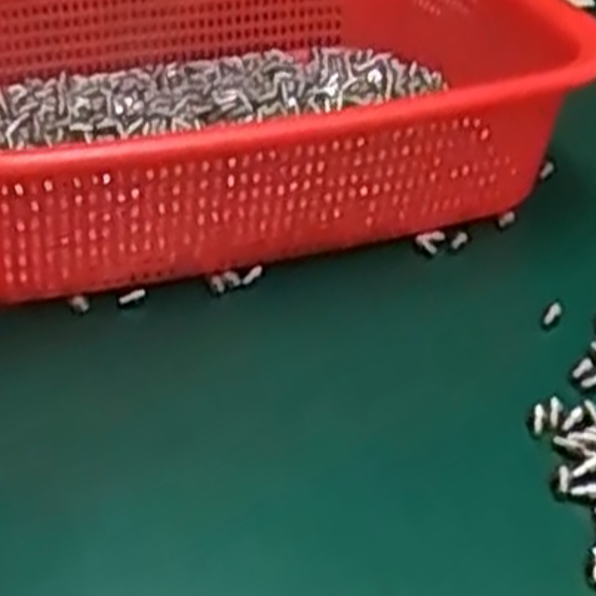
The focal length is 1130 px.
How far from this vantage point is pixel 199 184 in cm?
38.3

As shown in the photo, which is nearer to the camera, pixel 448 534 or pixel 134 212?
pixel 134 212

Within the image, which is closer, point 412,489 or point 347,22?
point 412,489

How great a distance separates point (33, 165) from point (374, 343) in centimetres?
16.9

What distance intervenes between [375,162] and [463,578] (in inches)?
8.38

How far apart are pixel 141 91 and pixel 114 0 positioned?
0.148 feet

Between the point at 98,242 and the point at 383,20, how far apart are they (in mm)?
255

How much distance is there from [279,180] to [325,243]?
0.143ft

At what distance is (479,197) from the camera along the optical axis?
1.486ft

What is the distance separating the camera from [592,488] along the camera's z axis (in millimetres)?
342

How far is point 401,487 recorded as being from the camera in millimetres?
502

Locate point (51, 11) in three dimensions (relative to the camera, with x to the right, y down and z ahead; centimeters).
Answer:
(-11.5, -13.4, 51.4)

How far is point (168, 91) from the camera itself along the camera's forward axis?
53.2 centimetres

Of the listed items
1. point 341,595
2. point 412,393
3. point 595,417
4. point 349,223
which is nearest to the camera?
point 595,417

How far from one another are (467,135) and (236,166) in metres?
0.091

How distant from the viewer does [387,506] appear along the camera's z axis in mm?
509

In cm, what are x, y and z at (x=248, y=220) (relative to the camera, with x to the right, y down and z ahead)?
(-1.8, -2.8, 40.6)

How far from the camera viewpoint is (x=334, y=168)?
400 mm

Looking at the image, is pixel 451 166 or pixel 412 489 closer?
pixel 451 166

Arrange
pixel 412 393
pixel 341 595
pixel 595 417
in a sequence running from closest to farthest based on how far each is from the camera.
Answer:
pixel 595 417, pixel 412 393, pixel 341 595

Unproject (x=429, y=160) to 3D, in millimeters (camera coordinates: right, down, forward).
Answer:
(48, -50, 417)

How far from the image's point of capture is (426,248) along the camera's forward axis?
447 mm

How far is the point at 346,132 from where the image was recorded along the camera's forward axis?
0.385 metres
